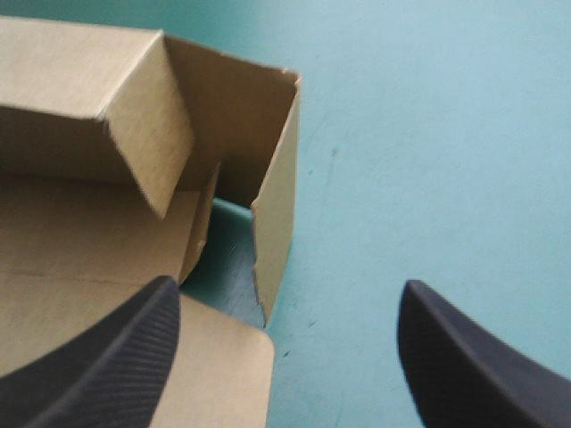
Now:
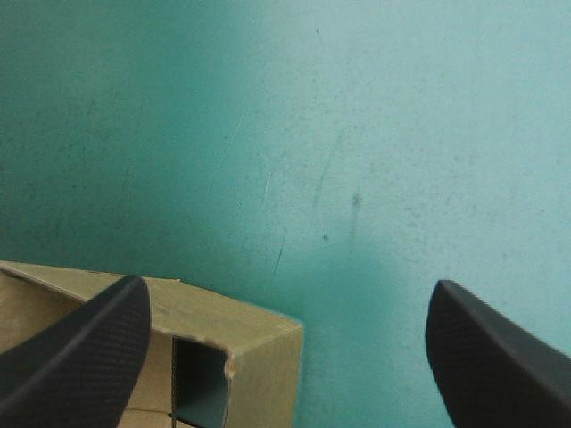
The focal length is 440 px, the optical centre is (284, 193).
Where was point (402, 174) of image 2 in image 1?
[366, 141]
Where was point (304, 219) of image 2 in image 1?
[296, 161]
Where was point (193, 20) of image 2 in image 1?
[229, 45]
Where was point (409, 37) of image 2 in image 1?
[371, 71]
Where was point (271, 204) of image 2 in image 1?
hidden
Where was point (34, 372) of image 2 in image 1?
on the gripper
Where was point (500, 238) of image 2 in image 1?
[431, 181]
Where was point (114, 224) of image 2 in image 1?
hidden
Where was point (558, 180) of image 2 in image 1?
[466, 153]
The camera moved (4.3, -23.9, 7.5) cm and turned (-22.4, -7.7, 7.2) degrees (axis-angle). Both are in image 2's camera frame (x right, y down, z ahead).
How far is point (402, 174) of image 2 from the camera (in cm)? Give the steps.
In image 1: (366, 141)
Lens distortion: small
Corrected for the turn = (366, 141) rotated by (22.4, 7.7, -7.2) degrees = (426, -75)
Disparity in y = -75 - 174 = -249 px
Pixels from centre = -75 - 193 = -268 px
Depth = (focal length * move down - pixels from centre * move ahead) / disparity = (440 * (-23.9) - (-268) * 7.5) / (-249) = (-10516 - (-2010)) / (-249) = -8506 / (-249) = 34.2 cm
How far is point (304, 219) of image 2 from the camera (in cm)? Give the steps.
In image 1: (296, 161)
Lens distortion: small
Corrected for the turn = (296, 161) rotated by (22.4, 7.7, -7.2) degrees = (345, -34)
Disparity in y = -34 - 219 = -253 px
Pixels from centre = -34 - 193 = -227 px
Depth = (focal length * move down - pixels from centre * move ahead) / disparity = (440 * (-23.9) - (-227) * 7.5) / (-253) = (-10516 - (-1702.5)) / (-253) = -8813.5 / (-253) = 34.8 cm
